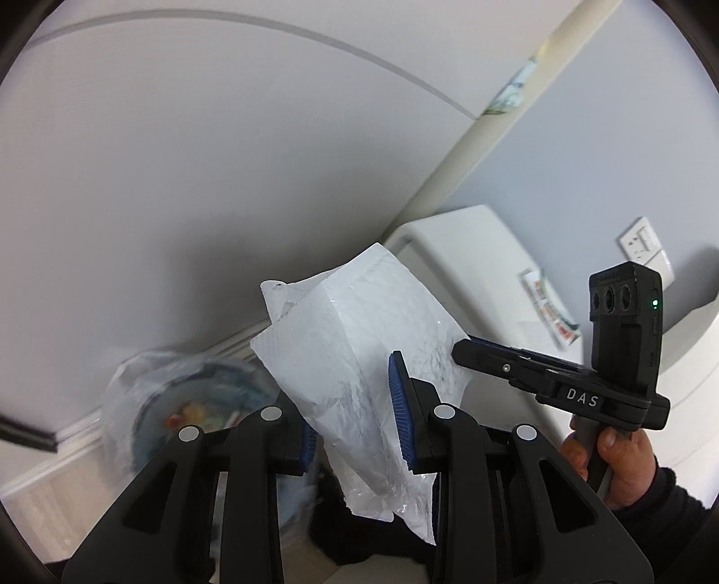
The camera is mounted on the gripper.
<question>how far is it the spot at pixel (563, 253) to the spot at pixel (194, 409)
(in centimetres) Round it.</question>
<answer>72 cm.</answer>
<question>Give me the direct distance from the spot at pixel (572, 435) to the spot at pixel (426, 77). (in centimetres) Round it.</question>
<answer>39 cm.</answer>
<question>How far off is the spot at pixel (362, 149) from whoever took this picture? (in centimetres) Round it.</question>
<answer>31 cm.</answer>
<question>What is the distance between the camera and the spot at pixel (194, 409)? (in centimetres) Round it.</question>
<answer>30 cm.</answer>
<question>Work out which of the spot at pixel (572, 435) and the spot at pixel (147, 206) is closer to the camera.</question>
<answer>The spot at pixel (572, 435).</answer>
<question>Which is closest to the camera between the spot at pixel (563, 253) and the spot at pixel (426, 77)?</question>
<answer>The spot at pixel (426, 77).</answer>
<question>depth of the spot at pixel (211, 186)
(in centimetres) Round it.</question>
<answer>20 cm.</answer>
